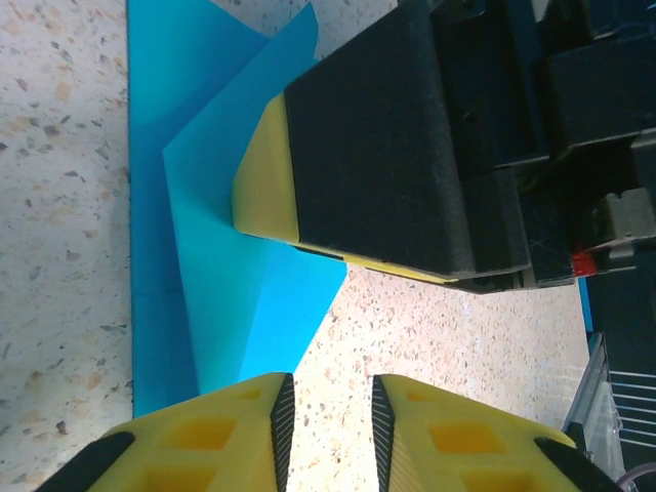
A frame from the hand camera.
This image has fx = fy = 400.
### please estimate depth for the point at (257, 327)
approx. 0.142 metres

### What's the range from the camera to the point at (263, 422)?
approx. 0.068 metres

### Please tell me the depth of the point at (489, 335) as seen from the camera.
approx. 0.294 metres

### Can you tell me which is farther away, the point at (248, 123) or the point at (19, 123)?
the point at (248, 123)

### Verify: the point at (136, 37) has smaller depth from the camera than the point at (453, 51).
no

